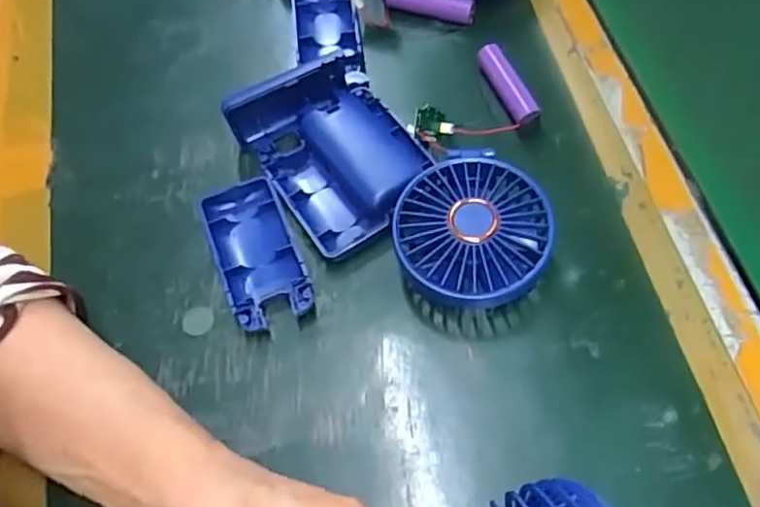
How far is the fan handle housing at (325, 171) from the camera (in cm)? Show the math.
Edge pixels: (265, 81), (380, 235)
Actual size ≈ 11.9 cm
Size in pixels = √((380 − 265)² + (235 − 81)²) = 192 px
Focal length ≈ 620 px
Depth = focal length × actual size / size in pixels = 620 × 11.9 / 192 = 38.4 cm
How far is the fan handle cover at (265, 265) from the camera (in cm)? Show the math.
Edge pixels: (245, 181), (299, 321)
Actual size ≈ 8.7 cm
Size in pixels = √((299 − 245)² + (321 − 181)²) = 150 px
Depth = focal length × actual size / size in pixels = 620 × 8.7 / 150 = 36.0 cm
